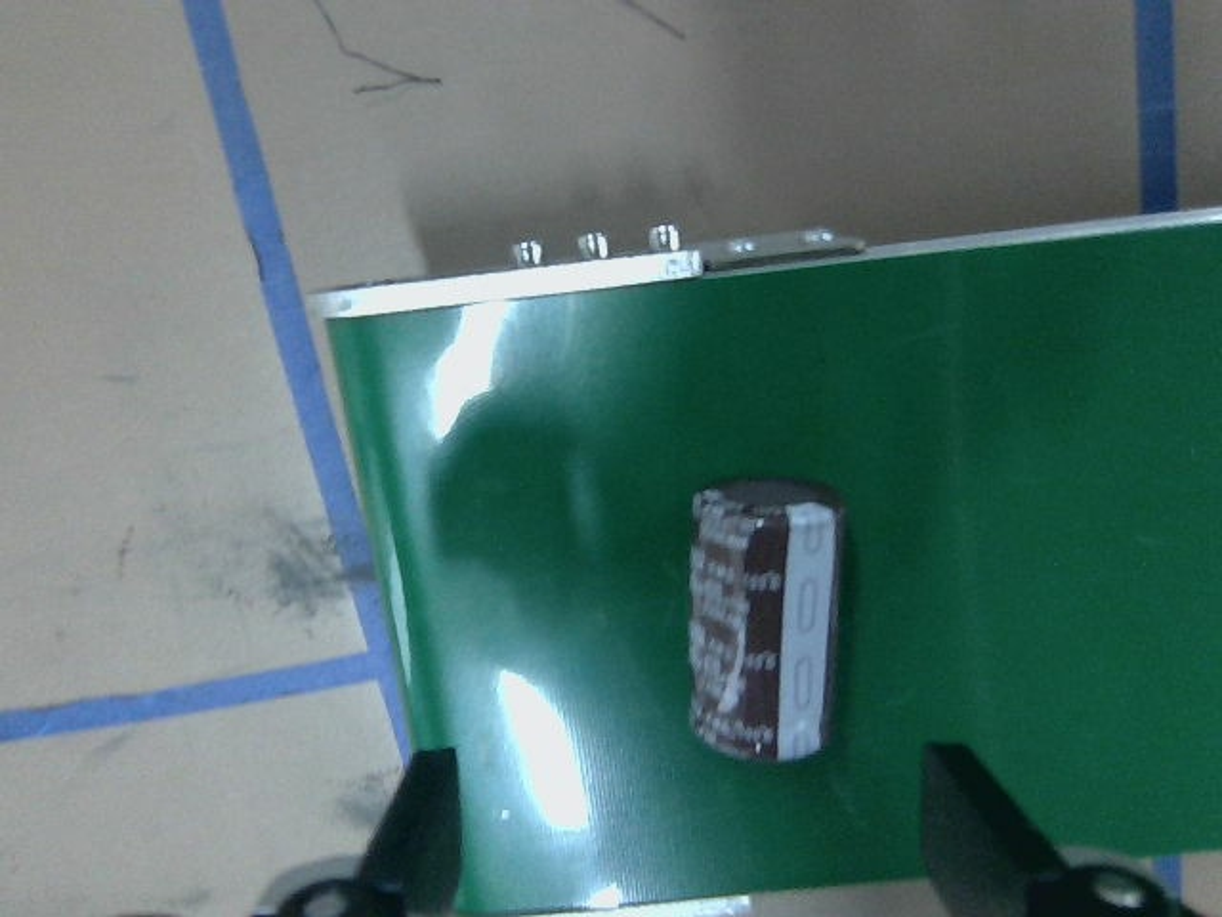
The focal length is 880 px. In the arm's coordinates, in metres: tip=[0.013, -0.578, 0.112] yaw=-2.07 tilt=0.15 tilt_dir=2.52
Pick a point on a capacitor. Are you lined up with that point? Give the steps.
Capacitor: pixel (764, 621)
Going straight down, the gripper lands at: (673, 664)
Error right in the image ≈ 0.018 m
Error up in the image ≈ 0.017 m
Image right, in the arm's axes = (cos(yaw), sin(yaw)) = (cos(-2.07), sin(-2.07)) = (-0.479, -0.878)
Image up, in the arm's axes = (-sin(yaw), cos(yaw)) = (0.878, -0.479)
Move = error right × image right + error up × image up = 0.018 × (-0.479, -0.878) + 0.017 × (0.878, -0.479) = (0.006, -0.024) m
New position = tip + move = (0.013, -0.578) + (0.006, -0.024) = (0.019, -0.602) m
Distance to move = √(0.006² + (-0.024)²) = 0.025 m
Lined up (within 0.02 m)? 0.025 ≥ 0.02, so no
